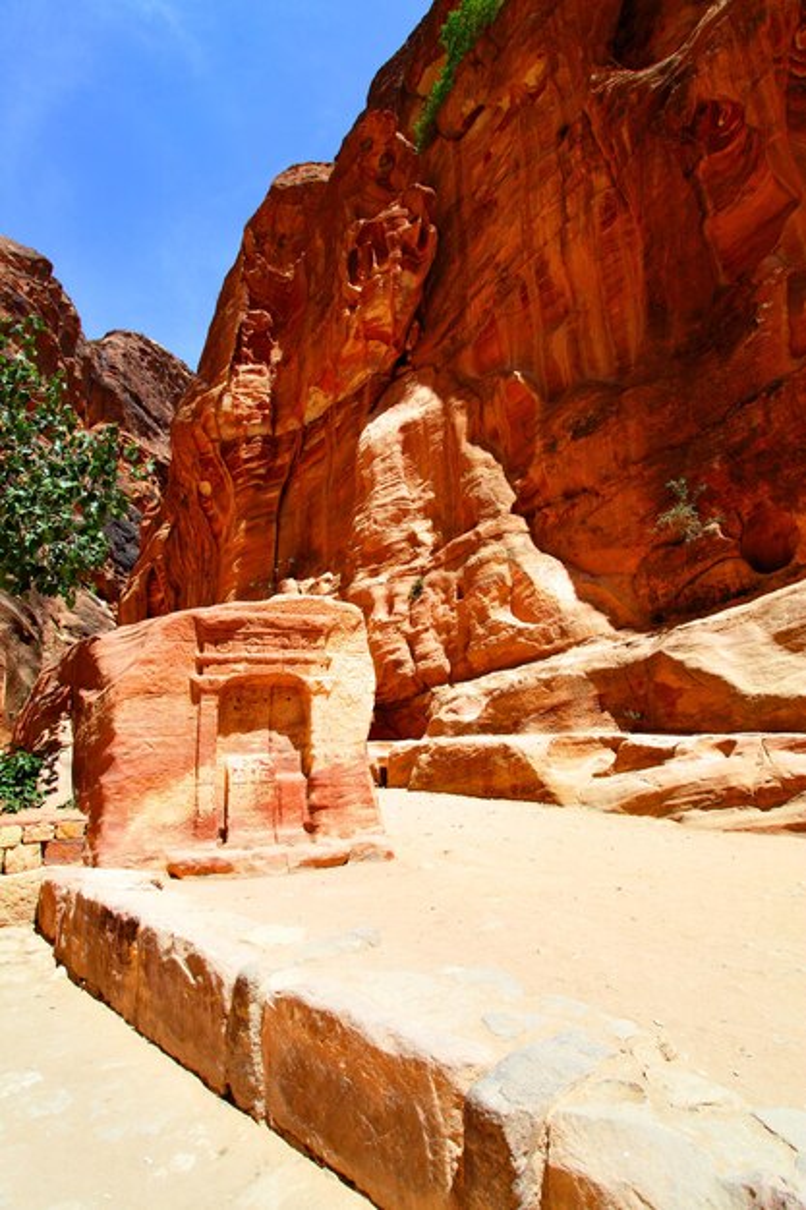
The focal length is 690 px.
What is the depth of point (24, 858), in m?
6.070
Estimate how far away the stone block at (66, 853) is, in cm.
625.8
